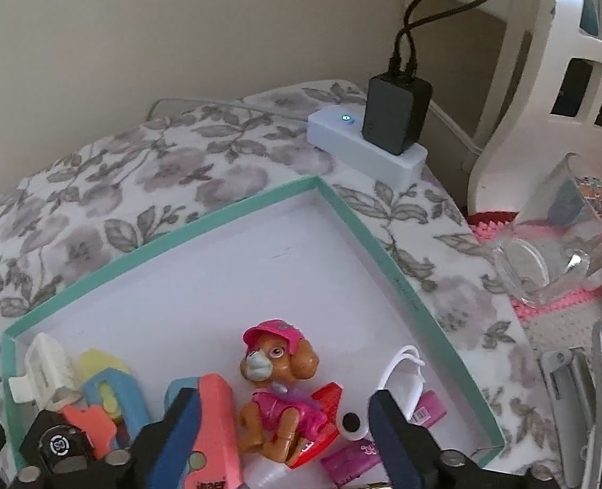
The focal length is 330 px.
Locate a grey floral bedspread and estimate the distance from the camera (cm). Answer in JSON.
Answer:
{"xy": [169, 168], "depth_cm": 31.3}

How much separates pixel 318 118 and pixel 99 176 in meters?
0.25

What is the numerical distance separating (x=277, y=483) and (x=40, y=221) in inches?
14.21

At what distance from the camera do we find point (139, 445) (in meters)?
0.07

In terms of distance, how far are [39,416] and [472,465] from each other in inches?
9.17

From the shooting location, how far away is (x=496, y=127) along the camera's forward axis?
0.29 meters

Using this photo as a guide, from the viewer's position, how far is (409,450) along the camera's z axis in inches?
2.73

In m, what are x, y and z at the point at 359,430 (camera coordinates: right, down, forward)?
(0.028, 0.083, 0.130)

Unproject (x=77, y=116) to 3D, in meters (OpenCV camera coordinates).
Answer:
(-0.304, -0.199, 0.356)

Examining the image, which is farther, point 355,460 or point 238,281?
point 238,281

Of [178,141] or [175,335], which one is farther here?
[178,141]

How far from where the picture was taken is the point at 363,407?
13.2cm

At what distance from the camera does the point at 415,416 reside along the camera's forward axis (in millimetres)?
160

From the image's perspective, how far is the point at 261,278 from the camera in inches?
9.00

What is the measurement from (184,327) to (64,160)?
34.0 cm

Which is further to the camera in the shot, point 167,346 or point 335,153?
point 335,153

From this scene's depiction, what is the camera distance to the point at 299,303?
0.712ft

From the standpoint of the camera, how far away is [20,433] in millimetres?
137
